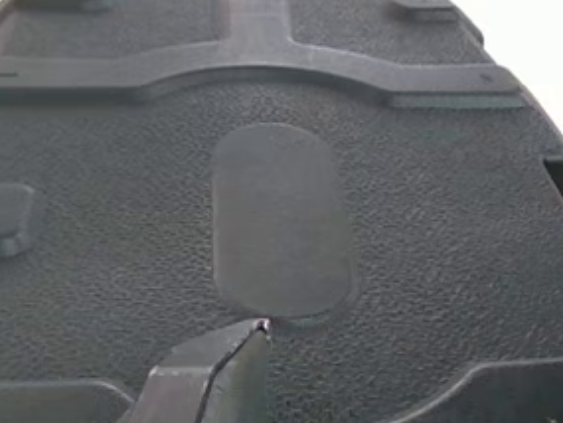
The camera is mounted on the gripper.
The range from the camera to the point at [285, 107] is 0.177 m.
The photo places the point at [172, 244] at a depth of 0.139 m.
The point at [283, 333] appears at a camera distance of 0.120 m.
